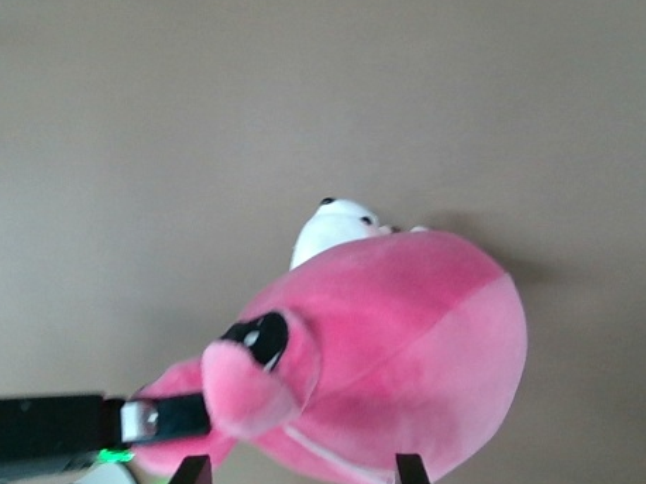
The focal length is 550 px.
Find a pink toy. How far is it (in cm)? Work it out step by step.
Position in the image: (382, 349)
Edges: (209, 344), (521, 371)
Size in pixels = √((521 − 209)² + (371 − 344)²) = 313 px
Real size ≈ 12.9 cm
Depth = focal length × real size / size in pixels = 550 × 12.9 / 313 = 22.7 cm
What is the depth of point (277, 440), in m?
0.205
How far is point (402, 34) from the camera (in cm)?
60.1
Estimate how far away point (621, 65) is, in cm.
48.3
